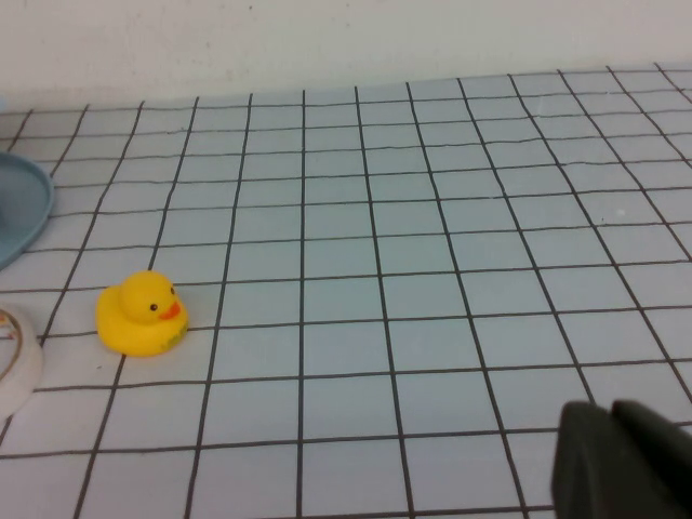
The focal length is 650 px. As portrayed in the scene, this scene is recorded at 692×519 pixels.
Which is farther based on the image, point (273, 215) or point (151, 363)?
point (273, 215)

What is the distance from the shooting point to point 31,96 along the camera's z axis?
1.969 feet

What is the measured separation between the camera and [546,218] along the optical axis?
464mm

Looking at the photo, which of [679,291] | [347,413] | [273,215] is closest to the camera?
[347,413]

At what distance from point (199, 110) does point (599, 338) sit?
0.394 meters

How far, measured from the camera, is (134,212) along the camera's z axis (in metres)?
0.476

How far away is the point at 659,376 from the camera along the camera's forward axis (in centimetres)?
35.7

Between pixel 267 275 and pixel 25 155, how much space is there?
0.258 meters

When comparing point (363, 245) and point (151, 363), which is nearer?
point (151, 363)

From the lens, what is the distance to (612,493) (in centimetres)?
8.4

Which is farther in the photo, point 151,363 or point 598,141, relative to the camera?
point 598,141

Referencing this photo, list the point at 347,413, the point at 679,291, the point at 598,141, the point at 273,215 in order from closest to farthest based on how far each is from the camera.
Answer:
the point at 347,413, the point at 679,291, the point at 273,215, the point at 598,141

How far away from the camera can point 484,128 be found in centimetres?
56.4

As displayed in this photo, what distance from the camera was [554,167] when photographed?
0.516m

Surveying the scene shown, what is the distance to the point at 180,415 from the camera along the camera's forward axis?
34.0cm

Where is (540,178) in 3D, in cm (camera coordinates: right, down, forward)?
(15.5, -6.8, 50.3)

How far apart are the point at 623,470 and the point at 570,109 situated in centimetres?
55.1

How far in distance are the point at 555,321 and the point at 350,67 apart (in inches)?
13.26

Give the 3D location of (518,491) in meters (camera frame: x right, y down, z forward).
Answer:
(0.084, 0.105, 0.307)

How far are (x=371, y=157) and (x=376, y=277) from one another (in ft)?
0.482

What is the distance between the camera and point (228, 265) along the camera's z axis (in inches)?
16.95

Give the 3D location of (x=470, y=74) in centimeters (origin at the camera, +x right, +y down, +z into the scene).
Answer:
(12.8, -18.7, 63.2)

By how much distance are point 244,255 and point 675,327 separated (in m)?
0.268
